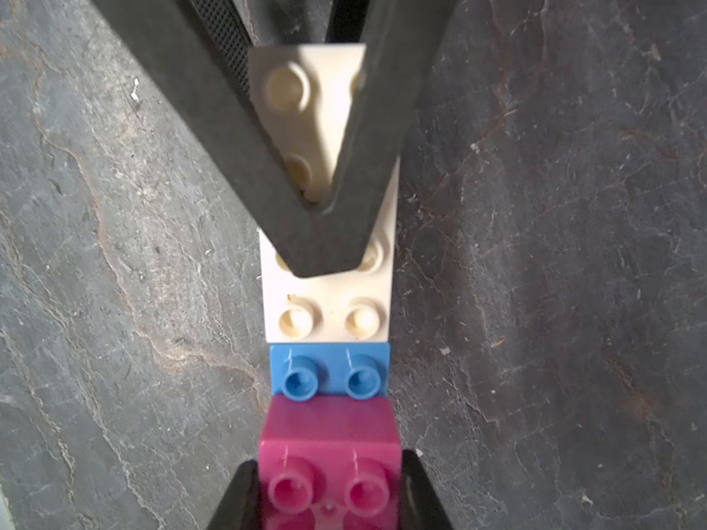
I'm checking: the pink brick at pixel (328, 434) further than 200 millimeters from the camera?
1. Yes
2. No

2. No

Say the depth of the spot at pixel (643, 121).
1. 283 millimeters
2. 109 millimeters
3. 68 millimeters
4. 176 millimeters

4. 176 millimeters

Which is farther from the spot the photo was taken from, the spot at pixel (525, 427) or the spot at pixel (85, 204)?
1. the spot at pixel (525, 427)
2. the spot at pixel (85, 204)

1. the spot at pixel (525, 427)

I want the one farther from the camera, the spot at pixel (37, 339) or the spot at pixel (612, 346).
1. the spot at pixel (612, 346)
2. the spot at pixel (37, 339)

1. the spot at pixel (612, 346)

What's the z-distance of the spot at pixel (44, 494) from the camera?
1. 381 millimeters
2. 180 millimeters
3. 806 millimeters
4. 1704 millimeters

2. 180 millimeters

